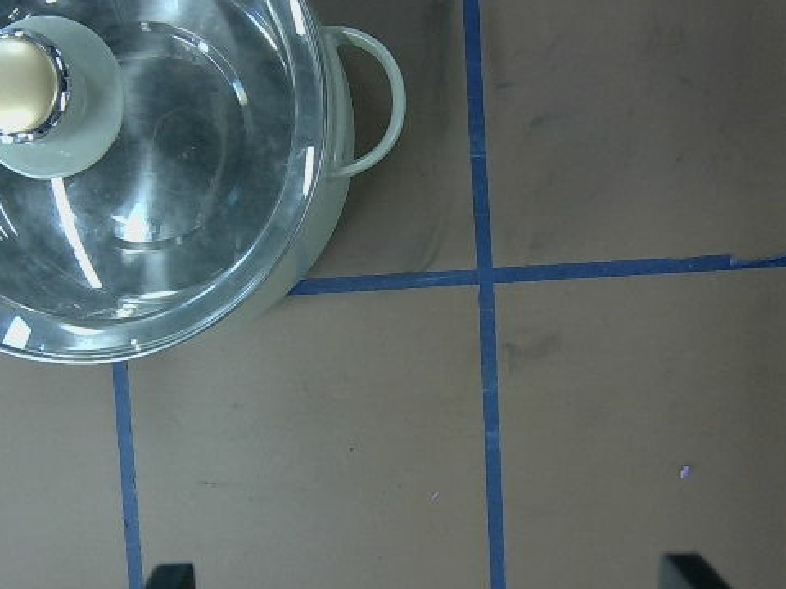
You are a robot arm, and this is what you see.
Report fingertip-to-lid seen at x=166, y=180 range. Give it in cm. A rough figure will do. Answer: 33
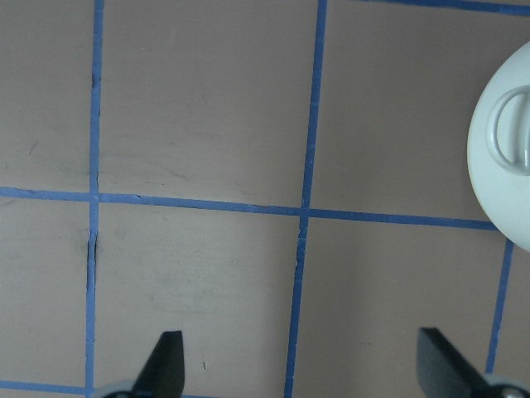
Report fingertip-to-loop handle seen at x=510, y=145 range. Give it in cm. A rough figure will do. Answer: 27
